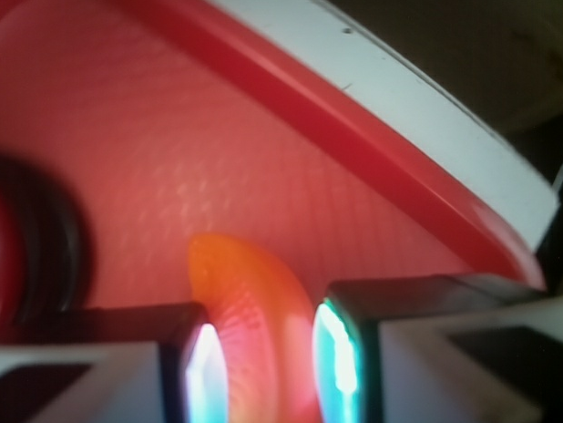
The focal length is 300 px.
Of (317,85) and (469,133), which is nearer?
(317,85)

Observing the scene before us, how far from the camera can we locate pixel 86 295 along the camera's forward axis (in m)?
0.109

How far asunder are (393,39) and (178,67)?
9.5 centimetres

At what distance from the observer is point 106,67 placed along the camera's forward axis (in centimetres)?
11.6

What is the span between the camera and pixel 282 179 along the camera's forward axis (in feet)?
0.391

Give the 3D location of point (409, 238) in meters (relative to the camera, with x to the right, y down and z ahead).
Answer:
(0.052, 0.011, 0.123)

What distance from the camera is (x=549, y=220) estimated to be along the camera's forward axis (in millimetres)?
135

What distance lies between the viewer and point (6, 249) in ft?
0.260

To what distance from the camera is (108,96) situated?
11.5 centimetres

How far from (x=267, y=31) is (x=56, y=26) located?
0.091 m

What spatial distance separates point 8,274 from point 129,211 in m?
0.045

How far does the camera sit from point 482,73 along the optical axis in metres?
0.139

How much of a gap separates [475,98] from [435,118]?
2.5 centimetres

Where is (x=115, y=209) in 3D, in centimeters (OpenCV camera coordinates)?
(-6.4, -0.1, 11.3)

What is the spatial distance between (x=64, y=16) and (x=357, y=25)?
0.421ft

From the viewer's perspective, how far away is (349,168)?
12.1 cm

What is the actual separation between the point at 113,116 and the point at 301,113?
0.074 meters

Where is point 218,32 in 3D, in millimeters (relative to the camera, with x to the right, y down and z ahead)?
(-23, -65, 106)

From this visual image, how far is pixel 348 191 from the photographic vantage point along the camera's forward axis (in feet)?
0.398
